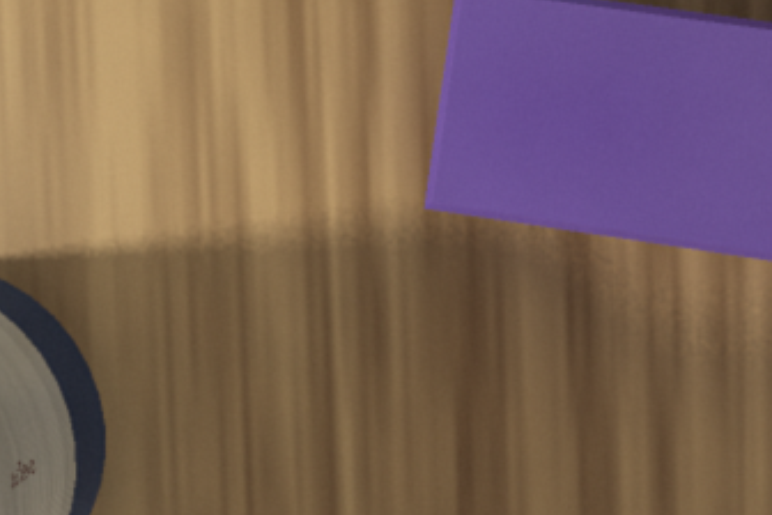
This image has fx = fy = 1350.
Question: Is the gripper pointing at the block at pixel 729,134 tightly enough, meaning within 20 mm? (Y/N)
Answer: N

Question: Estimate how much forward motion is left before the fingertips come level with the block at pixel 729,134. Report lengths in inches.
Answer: 3.3

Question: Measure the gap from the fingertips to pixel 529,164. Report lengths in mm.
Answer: 85

